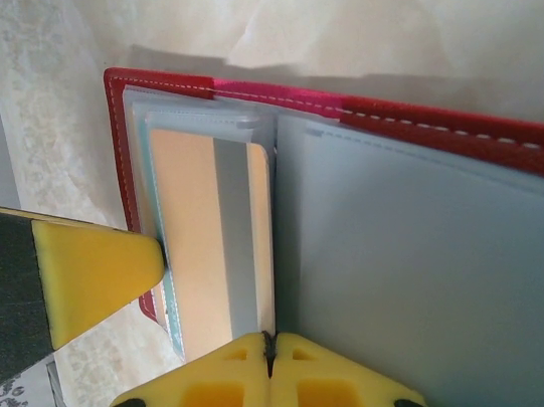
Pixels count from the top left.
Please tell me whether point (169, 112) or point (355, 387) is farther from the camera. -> point (169, 112)
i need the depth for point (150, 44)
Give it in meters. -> 0.134 m
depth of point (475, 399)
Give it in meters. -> 0.061 m
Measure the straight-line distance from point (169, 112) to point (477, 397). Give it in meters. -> 0.093 m
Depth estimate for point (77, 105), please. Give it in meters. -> 0.208 m
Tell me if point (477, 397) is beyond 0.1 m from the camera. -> no
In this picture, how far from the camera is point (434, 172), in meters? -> 0.060 m
